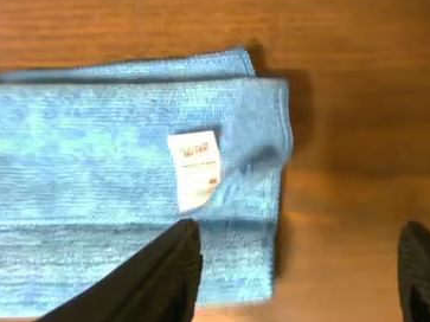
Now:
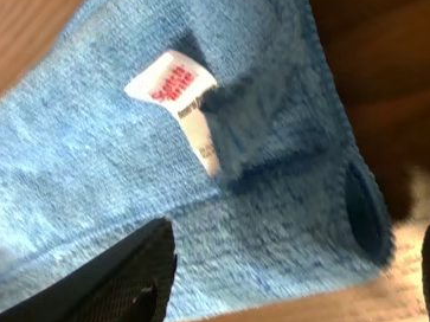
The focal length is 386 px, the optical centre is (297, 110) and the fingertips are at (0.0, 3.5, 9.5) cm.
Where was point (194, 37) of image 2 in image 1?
[221, 129]
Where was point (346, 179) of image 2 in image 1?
[272, 243]
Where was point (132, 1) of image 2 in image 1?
[196, 93]
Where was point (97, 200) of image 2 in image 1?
[58, 195]
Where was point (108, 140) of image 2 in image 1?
[104, 157]
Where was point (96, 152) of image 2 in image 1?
[84, 161]
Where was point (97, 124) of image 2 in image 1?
[108, 145]
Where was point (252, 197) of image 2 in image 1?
[208, 233]
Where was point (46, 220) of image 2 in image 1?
out of view
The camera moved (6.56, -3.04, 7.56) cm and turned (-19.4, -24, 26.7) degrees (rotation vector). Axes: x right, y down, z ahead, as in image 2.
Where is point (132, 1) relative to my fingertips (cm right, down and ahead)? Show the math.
Match in image 1: (196, 93)
Lens distortion: small
With the camera's turn undone = (196, 93) rotated by (19.4, 24, -26.7) degrees = (327, -28)
Shift in x = 327 - 132 = 195 px
Pixels from centre = 327 - 297 = 30 px
Depth = (focal length × move right - pixels from centre × move ahead) / shift = (386 × 6.56 - 30 × 7.56) / 195 = (2532.16 - 226.8) / 195 = 2305.36 / 195 = 11.8 cm
Right of the camera = (x - centre x) × depth / focal length = (132 - 297) × 11.8 / 386 = -5.0 cm
Down from the camera = (y - centre y) × depth / focal length = (1 - 110) × 11.8 / 386 = -3.3 cm
Offset = (right, down, depth) - fingertips = (-5.0, -3.3, 11.8) - (0.0, 3.5, 9.5) = (-5.0, -6.8, 2.3) cm
If I closed now, would that point be between the fingertips? no
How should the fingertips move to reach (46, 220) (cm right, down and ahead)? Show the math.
Match in image 1: out of view, so can't triangulate
Depth by eye ≈ 16.3 cm
Right of the camera = (x - centre x) × depth / focal length = (46 - 297) × 16.3 / 386 = -10.6 cm
Down from the camera = (y - centre y) × depth / focal length = (220 - 110) × 16.3 / 386 = 4.6 cm
Offset = (right, down, depth) - fingertips = (-10.6, 4.6, 16.3) - (0.0, 3.5, 9.5) = (-10.6, 1.1, 6.8) cm
If I closed now, would that point be between the fingertips? no
